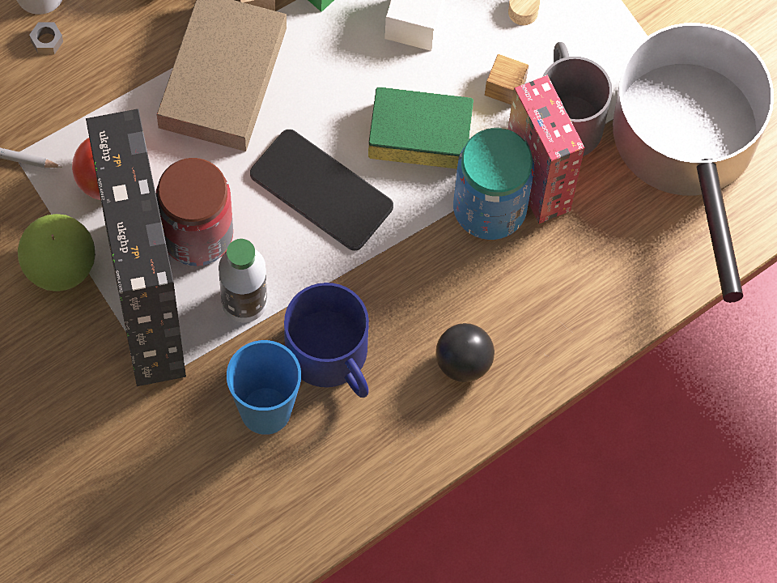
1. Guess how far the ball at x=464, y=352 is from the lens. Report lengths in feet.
9.5 ft
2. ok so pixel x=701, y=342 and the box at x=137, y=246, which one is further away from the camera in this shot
pixel x=701, y=342
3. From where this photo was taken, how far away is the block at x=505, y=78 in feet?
10.0 ft
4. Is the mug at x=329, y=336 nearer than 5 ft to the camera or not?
nope
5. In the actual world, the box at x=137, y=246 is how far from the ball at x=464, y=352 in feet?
1.3 ft
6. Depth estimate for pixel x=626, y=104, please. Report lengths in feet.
10.1 ft
